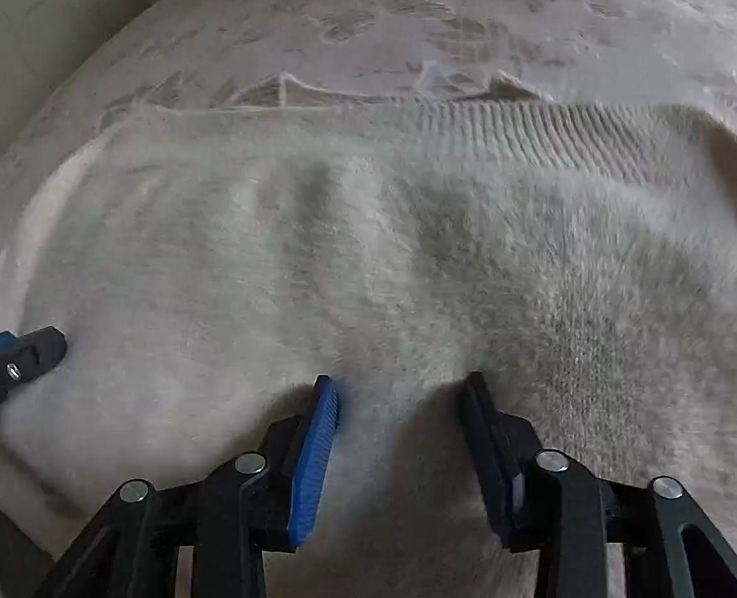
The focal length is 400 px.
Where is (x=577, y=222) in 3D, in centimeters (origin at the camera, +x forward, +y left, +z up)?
(15.0, -8.8, 3.2)

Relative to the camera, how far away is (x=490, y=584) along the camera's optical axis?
3.51 inches

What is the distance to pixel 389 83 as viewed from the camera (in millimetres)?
256

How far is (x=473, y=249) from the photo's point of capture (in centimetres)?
15.3

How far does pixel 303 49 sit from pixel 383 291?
291mm

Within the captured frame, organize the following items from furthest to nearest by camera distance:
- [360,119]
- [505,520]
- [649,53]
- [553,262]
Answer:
1. [649,53]
2. [360,119]
3. [553,262]
4. [505,520]

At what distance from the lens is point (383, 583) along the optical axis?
0.315 ft

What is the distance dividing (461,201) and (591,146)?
0.277 feet

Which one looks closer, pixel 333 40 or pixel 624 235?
pixel 624 235

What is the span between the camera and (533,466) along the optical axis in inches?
2.91

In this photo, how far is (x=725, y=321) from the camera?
0.111 m

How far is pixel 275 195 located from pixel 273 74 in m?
0.180

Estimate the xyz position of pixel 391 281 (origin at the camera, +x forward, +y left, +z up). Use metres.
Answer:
(0.151, -0.008, 0.007)

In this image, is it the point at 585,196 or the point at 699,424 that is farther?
the point at 585,196

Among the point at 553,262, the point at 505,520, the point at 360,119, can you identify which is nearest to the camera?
the point at 505,520

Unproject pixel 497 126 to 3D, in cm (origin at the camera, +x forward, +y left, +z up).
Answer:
(19.4, -6.9, 9.3)

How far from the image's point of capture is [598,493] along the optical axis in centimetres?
6.2

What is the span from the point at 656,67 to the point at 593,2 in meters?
0.168

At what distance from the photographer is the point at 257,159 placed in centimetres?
21.6

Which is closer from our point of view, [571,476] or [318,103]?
[571,476]

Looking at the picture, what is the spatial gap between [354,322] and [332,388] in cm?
3.2

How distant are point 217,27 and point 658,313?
0.574 m

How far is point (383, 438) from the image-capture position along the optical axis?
0.118 meters
